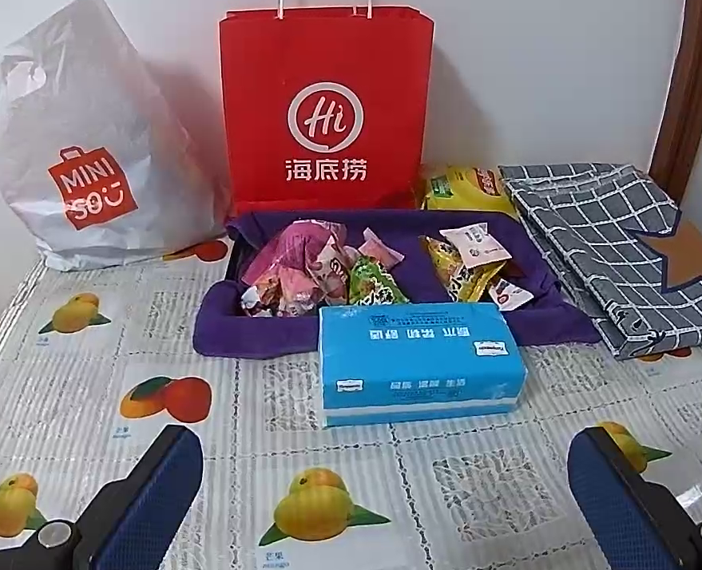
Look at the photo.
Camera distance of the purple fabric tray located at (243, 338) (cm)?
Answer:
I'd say 42.6 centimeters.
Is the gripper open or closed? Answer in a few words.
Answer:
It is open.
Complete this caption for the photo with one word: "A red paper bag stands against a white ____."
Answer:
wall
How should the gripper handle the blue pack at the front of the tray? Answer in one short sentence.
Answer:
Grip it gently by its sides so the soft pack isn't crushed.
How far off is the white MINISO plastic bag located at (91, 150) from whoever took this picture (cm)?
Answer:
I'd say 46.2 centimeters.
